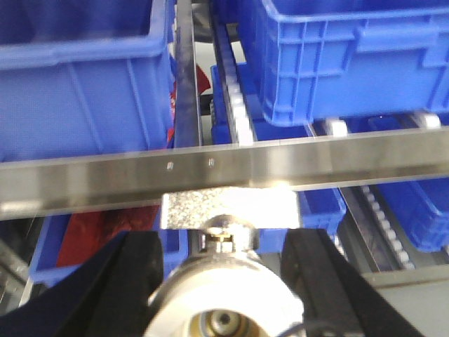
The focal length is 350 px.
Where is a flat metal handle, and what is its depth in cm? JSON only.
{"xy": [231, 210], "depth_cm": 12.4}
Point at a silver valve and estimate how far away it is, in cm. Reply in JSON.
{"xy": [226, 298], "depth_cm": 9.4}
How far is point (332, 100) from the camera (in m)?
0.520
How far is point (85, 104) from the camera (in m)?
0.432
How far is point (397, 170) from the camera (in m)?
0.533
